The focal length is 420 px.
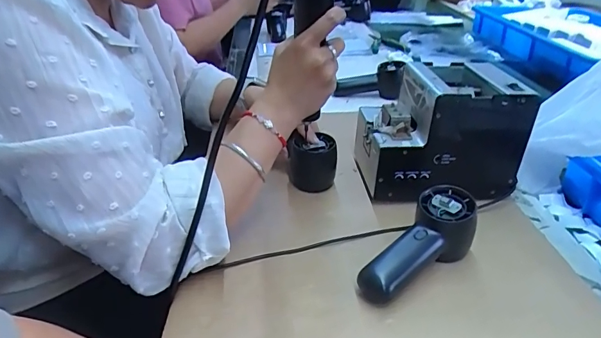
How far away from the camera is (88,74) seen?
0.363 m

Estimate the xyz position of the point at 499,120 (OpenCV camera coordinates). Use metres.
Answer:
(0.232, -0.057, 0.496)

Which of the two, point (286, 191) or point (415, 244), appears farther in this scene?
point (286, 191)

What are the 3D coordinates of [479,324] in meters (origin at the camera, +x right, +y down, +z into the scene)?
(0.162, 0.141, 0.385)

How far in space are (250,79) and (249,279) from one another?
347 mm

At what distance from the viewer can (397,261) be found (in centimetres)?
41.3

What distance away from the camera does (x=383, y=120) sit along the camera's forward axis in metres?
0.539

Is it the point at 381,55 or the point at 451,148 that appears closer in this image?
the point at 451,148

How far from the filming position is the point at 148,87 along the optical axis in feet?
1.790

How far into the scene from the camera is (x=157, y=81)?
564mm

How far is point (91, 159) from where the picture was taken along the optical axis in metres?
0.355

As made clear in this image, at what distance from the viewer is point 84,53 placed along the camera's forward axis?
1.209 ft

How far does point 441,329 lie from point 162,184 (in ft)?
0.921

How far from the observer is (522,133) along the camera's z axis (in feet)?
1.668

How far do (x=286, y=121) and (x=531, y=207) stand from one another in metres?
0.345

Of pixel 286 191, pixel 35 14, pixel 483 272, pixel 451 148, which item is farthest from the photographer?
pixel 286 191

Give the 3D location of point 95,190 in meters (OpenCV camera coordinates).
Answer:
(-0.170, 0.018, 0.352)

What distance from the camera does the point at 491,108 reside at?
19.21 inches

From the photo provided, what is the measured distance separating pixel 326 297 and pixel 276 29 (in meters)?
1.098

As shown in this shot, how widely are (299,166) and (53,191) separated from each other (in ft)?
0.946

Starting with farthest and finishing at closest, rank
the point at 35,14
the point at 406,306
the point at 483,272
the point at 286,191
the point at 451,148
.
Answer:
1. the point at 286,191
2. the point at 451,148
3. the point at 483,272
4. the point at 406,306
5. the point at 35,14

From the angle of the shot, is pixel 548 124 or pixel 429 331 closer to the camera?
pixel 429 331
